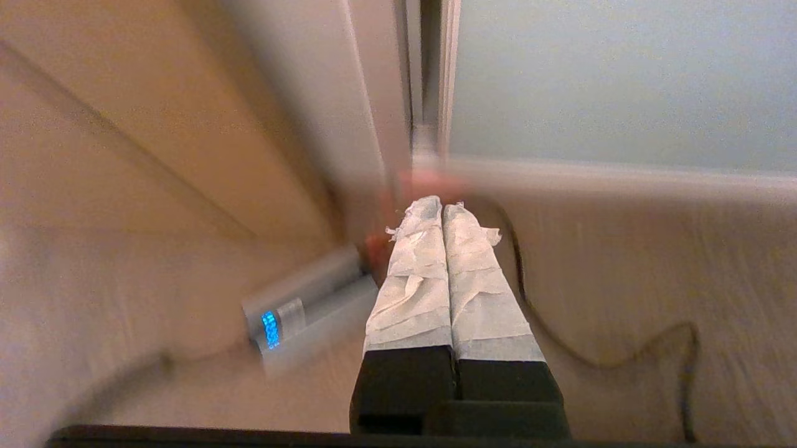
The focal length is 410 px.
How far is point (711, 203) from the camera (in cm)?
73.1
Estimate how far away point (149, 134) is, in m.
0.42
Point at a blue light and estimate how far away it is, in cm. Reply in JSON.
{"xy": [269, 321], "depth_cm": 62.8}
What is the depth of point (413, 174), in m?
0.74
